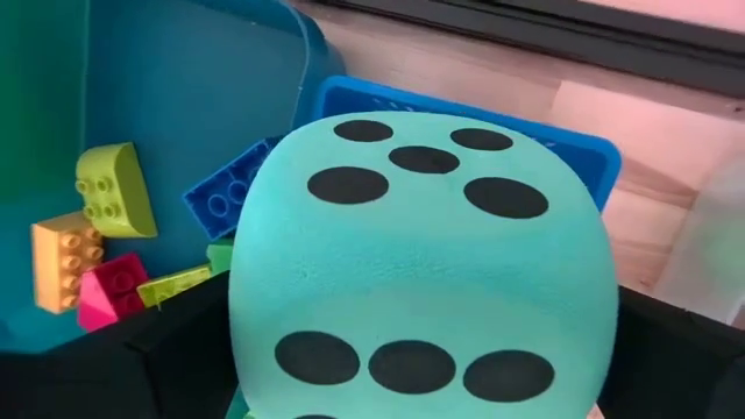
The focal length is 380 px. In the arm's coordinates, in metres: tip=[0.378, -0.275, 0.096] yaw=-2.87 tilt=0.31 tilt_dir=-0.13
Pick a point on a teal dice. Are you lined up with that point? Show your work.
Teal dice: at (425, 289)
Going straight down, the gripper lands at: (409, 275)
Offset right in the picture ~ 0.010 m
Offset up in the picture ~ 0.014 m, after correcting for the viewing angle (in raw pixels, the point is below the landing spot)
Picture right, in the arm's axes = (cos(yaw), sin(yaw)) = (cos(-2.87), sin(-2.87)) = (-0.963, -0.268)
Picture up, in the arm's axes = (-sin(yaw), cos(yaw)) = (0.268, -0.963)
Move = offset right * picture right + offset up * picture up = 0.010 * (-0.963, -0.268) + 0.014 * (0.268, -0.963) = (-0.006, -0.016) m
Goal = tip + move = (0.378, -0.275) + (-0.006, -0.016) = (0.372, -0.291) m
Length of the move = sqrt((-0.006)**2 + (-0.016)**2) = 0.017 m
Lined up (within 0.02 m)? 0.017 < 0.02, so yes
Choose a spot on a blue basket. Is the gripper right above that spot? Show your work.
Blue basket: at (350, 94)
Going straight down, the gripper lands at: (409, 275)
Offset right in the picture ~ -0.033 m
Offset up in the picture ~ 0.053 m
Picture right, in the arm's axes = (cos(yaw), sin(yaw)) = (cos(-2.87), sin(-2.87)) = (-0.963, -0.268)
Picture up, in the arm's axes = (-sin(yaw), cos(yaw)) = (0.268, -0.963)
Move = offset right * picture right + offset up * picture up = -0.033 * (-0.963, -0.268) + 0.053 * (0.268, -0.963) = (0.046, -0.042) m
Goal = tip + move = (0.378, -0.275) + (0.046, -0.042) = (0.424, -0.317) m
Length of the move = sqrt(0.046**2 + (-0.042)**2) = 0.062 m
Lined up (within 0.02 m)? 0.062 >= 0.02, so no
